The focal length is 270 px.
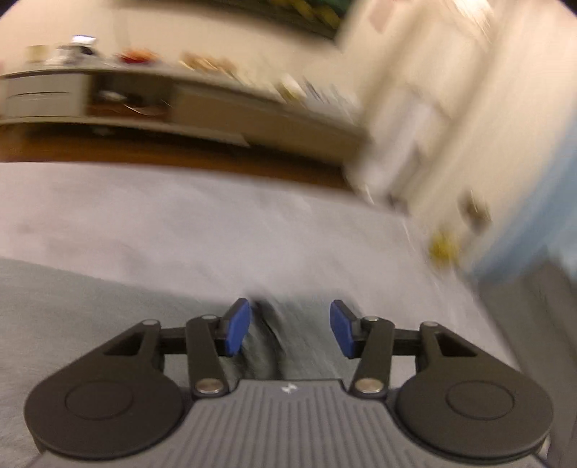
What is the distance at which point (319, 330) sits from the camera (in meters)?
0.29

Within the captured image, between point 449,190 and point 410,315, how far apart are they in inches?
58.32

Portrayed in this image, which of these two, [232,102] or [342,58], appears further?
[342,58]

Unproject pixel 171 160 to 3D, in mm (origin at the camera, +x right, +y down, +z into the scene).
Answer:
(-612, -425, 1215)

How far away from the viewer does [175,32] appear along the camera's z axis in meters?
1.06

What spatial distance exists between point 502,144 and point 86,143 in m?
2.37

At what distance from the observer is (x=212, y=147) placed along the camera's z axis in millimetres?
1448

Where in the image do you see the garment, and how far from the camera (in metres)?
(72, 317), 0.181 metres

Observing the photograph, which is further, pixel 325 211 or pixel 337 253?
pixel 325 211

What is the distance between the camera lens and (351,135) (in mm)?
1489

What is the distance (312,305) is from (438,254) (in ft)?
0.98

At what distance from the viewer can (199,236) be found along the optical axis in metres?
0.33

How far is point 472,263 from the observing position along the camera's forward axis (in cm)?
136.1

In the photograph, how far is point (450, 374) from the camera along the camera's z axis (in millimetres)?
57

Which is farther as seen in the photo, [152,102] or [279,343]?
[152,102]

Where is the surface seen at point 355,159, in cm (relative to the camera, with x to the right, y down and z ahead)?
(41.2, -54.5, 163.0)

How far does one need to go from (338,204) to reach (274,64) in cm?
135.5

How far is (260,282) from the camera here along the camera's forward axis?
31.1cm
